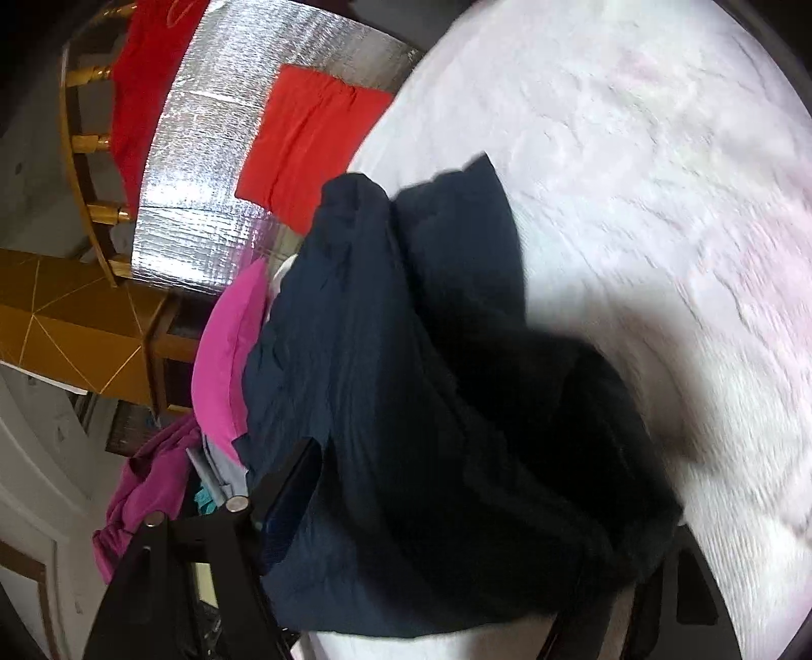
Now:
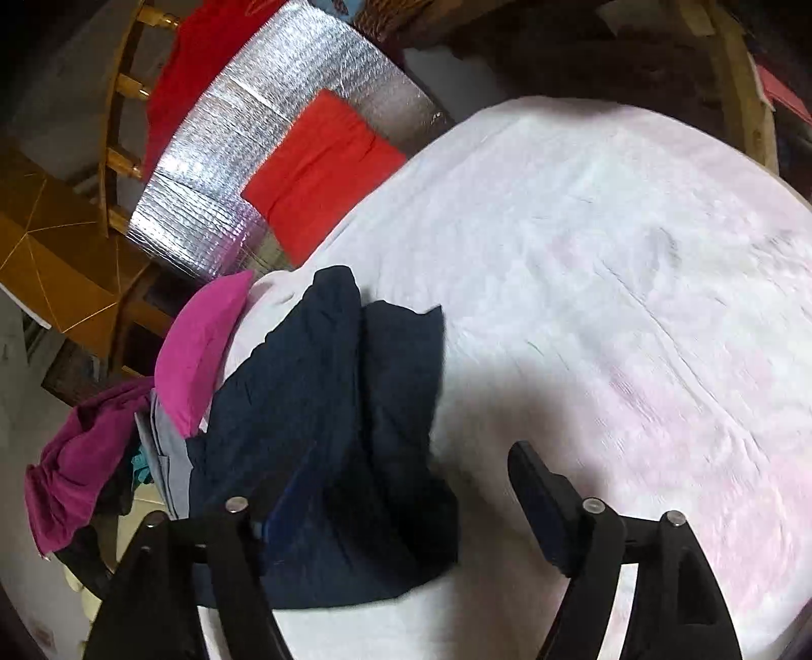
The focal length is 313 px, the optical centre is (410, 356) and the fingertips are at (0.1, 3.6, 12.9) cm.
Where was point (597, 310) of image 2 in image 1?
[727, 115]
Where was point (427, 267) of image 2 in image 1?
[460, 151]
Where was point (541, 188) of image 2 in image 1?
[565, 32]
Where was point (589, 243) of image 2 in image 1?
[664, 50]
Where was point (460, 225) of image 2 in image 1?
[483, 98]
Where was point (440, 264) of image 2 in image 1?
[476, 140]
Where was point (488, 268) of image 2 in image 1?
[545, 118]
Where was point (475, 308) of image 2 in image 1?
[552, 164]
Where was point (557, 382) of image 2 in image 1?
[732, 218]
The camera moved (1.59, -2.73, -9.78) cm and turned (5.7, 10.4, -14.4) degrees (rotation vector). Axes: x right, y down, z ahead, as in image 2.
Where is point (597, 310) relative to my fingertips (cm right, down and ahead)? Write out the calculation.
In image 1: (727, 115)
Lens distortion: too large to triangulate
Depth ≈ 16.9 cm
Right of the camera ≈ 11.6 cm
Down from the camera ≈ -2.9 cm
Offset = (right, down, depth) − fingertips = (11.6, -2.9, 16.9) − (0.1, 3.6, 12.9) = (11.5, -6.5, 4.0) cm
Is that point where the fingertips would close? no
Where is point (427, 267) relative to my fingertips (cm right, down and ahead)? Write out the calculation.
In image 1: (460, 151)
Lens distortion: too large to triangulate
Depth ≈ 30.7 cm
Right of the camera ≈ 1.7 cm
Down from the camera ≈ -9.1 cm
Offset = (right, down, depth) − fingertips = (1.7, -9.1, 30.7) − (0.1, 3.6, 12.9) = (1.6, -12.7, 17.8) cm
Is that point where the fingertips would close? no
